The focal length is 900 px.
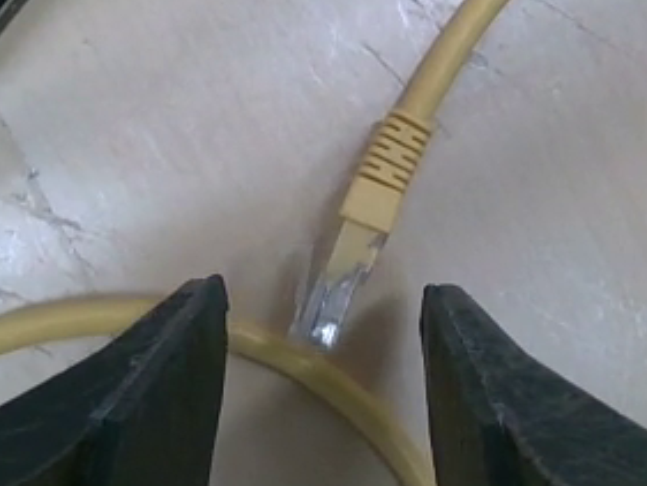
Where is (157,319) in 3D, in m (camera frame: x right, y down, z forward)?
(-0.023, 0.010, 0.126)

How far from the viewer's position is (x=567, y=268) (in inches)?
6.55

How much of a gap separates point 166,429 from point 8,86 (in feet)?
0.257

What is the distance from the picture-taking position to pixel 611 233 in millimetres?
167

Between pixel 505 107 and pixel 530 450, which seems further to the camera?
pixel 505 107

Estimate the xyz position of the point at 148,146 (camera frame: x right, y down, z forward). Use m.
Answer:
(-0.030, -0.017, 0.158)

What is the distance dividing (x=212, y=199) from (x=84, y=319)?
0.030m

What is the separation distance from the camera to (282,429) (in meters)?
0.164

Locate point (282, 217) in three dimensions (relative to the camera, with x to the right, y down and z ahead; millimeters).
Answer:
(-7, -5, 161)

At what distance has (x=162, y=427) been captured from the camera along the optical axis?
0.335 ft

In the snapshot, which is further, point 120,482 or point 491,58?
point 491,58

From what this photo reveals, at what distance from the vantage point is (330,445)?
0.165 meters

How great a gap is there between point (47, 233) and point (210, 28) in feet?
0.149

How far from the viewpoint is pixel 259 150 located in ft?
0.523

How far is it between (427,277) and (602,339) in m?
0.036

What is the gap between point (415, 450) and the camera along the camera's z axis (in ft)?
0.541

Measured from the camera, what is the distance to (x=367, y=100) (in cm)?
16.1

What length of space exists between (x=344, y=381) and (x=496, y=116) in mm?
55

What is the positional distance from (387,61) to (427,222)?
0.030m

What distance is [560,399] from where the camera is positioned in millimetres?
94

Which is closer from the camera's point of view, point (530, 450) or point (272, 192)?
point (530, 450)
